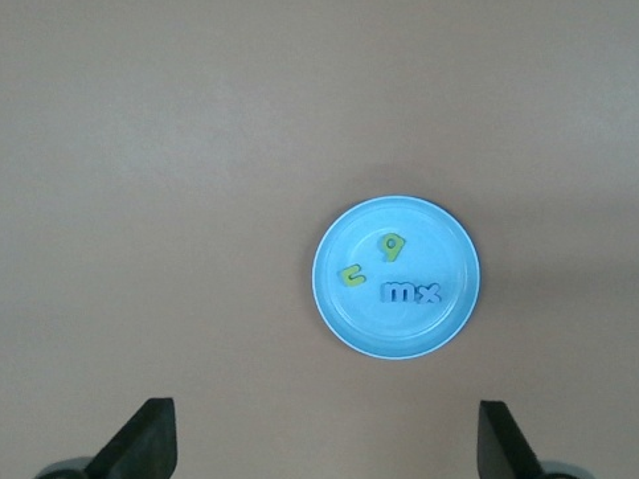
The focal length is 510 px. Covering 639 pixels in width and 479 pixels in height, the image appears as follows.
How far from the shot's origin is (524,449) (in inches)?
4.68

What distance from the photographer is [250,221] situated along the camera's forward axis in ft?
2.105

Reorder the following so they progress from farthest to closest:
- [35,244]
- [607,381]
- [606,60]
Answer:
[35,244] → [607,381] → [606,60]

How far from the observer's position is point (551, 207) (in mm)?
605

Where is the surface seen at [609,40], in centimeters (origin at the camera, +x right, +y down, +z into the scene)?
(33.9, -23.3, 57.1)

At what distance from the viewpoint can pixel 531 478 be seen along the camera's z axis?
4.36 inches

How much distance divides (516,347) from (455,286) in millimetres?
114

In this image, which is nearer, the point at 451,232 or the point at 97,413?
the point at 451,232

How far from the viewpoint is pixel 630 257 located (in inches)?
23.78

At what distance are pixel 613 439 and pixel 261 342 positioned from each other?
18.60 inches

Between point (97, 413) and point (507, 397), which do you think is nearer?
point (507, 397)

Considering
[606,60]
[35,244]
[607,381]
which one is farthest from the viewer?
[35,244]

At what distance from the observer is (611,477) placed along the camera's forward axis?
2.102 ft

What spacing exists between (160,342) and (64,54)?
0.370 metres

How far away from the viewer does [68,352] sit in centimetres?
68.7

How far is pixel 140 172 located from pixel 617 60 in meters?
0.587

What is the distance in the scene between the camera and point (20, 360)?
2.278 feet

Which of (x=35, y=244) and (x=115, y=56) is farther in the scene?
(x=35, y=244)

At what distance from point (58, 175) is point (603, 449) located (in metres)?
0.775

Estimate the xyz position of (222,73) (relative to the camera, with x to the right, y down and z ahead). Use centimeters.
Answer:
(-11.4, -19.8, 62.0)

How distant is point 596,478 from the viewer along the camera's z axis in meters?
0.643

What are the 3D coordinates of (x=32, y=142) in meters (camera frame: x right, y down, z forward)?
(-0.351, -0.119, 0.652)

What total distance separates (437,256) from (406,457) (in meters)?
0.270
